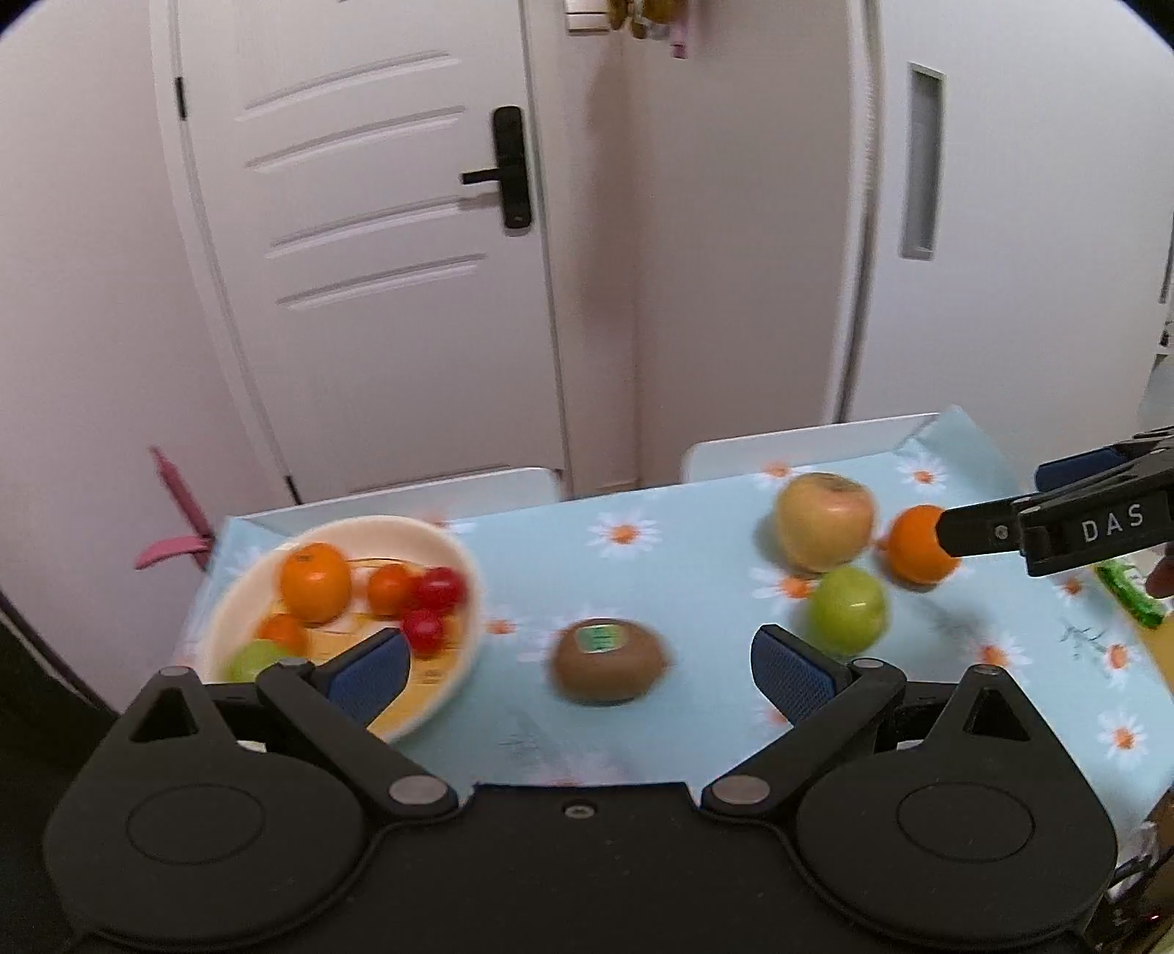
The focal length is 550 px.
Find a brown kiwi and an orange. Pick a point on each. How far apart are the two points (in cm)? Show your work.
Brown kiwi: at (610, 659), depth ~ 28.0 cm
Orange: at (918, 547), depth ~ 32.0 cm
Offset across the image ~ 22.0 cm
Depth offset = 32.0 - 28.0 = 4.0 cm
Distance = sqrt(offset across the image**2 + depth offset**2) = sqrt(22.0**2 + 4.0**2) = 22.4 cm
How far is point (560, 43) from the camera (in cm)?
81.6
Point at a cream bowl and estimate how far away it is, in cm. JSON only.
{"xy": [456, 558], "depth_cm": 35.3}
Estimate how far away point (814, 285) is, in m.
0.479
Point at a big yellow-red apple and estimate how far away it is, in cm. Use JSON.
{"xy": [826, 522], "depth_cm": 32.4}
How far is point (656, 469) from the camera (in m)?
1.332
